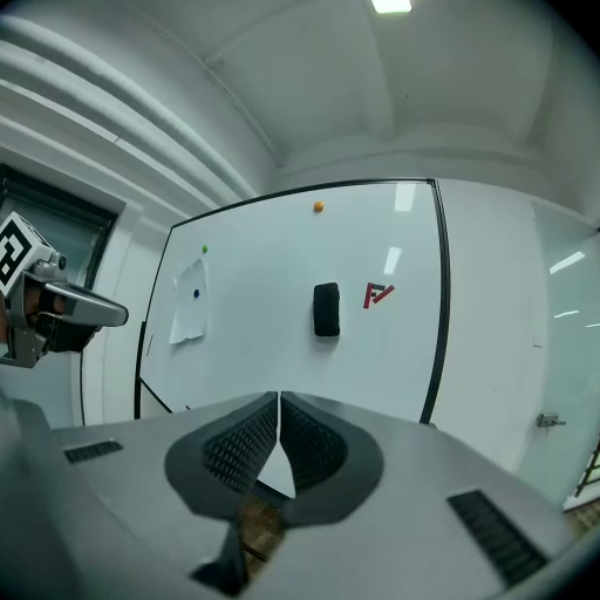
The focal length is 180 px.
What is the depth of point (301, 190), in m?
0.502
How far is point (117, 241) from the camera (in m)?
0.793
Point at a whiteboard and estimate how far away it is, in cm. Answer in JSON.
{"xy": [271, 249], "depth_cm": 51.1}
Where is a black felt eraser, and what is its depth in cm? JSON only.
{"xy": [326, 300], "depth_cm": 36.7}
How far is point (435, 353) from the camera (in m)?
0.270
